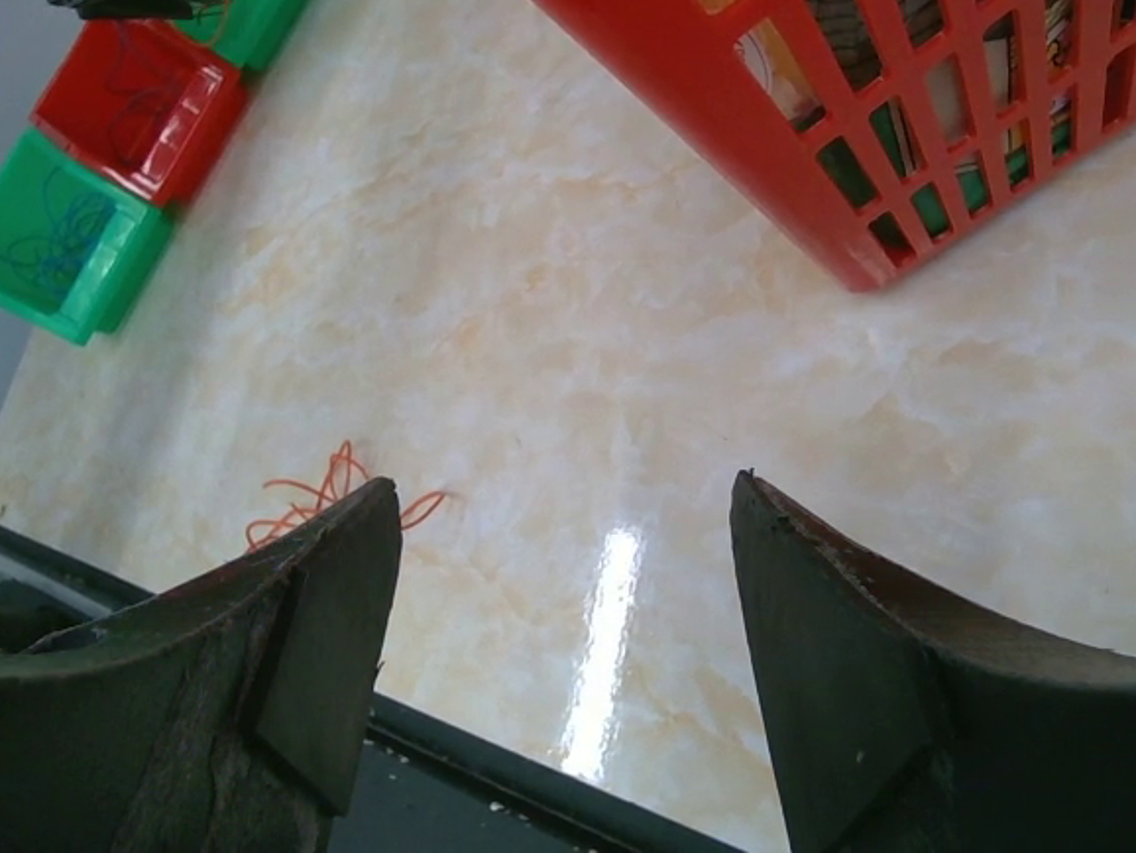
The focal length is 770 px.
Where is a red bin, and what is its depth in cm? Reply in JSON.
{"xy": [142, 105], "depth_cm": 67.6}
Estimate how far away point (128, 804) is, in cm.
6.0
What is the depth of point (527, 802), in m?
0.299
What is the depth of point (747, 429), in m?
0.296
